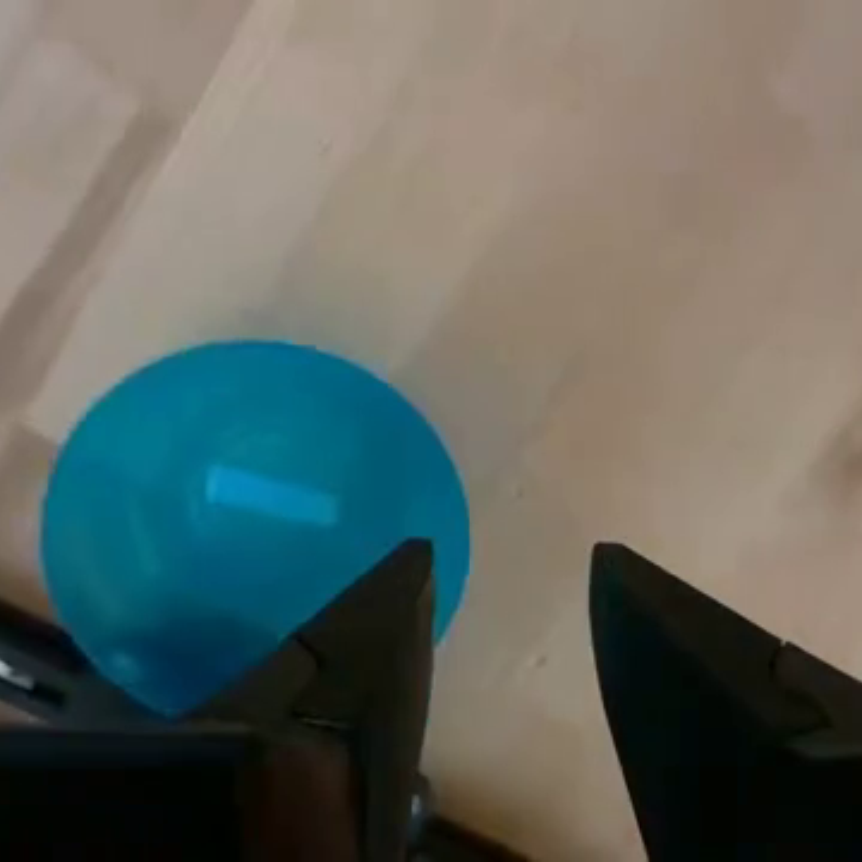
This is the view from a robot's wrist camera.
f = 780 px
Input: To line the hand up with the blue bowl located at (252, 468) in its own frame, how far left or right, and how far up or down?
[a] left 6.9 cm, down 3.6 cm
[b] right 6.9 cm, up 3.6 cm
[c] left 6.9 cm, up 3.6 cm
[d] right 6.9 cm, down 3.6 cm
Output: [a] left 6.9 cm, down 3.6 cm
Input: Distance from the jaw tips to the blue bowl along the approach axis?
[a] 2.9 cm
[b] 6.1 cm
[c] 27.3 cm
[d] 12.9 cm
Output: [d] 12.9 cm
